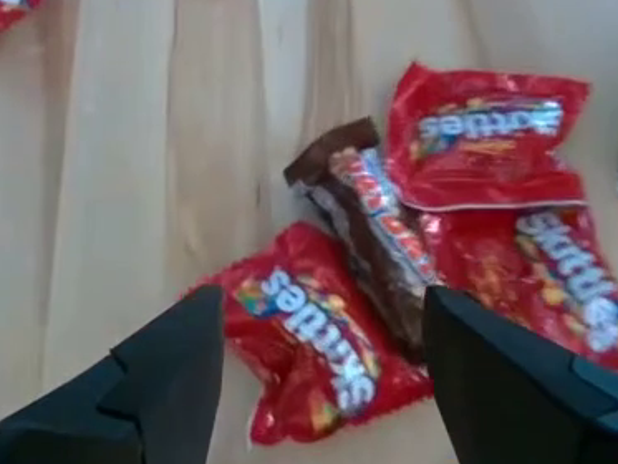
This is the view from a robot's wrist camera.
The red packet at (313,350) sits 17.6 cm from the camera.
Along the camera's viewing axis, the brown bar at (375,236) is 18.8 cm out.
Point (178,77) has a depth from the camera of 23.9 cm.
